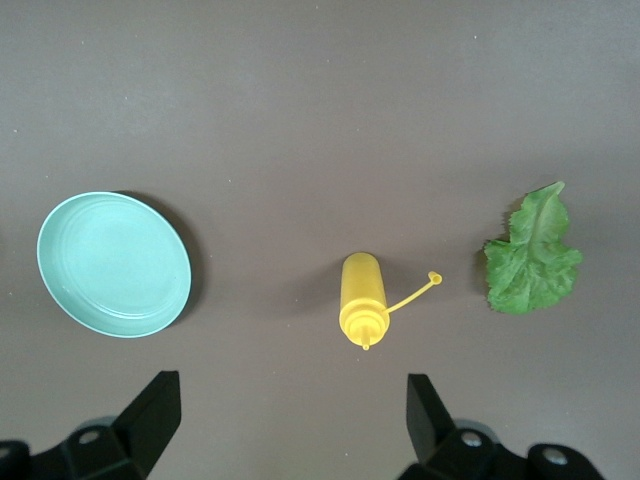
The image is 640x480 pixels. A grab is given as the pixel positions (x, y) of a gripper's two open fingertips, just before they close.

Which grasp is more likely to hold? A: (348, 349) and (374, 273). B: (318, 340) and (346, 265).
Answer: A

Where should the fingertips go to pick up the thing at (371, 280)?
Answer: [[330, 316], [399, 310]]

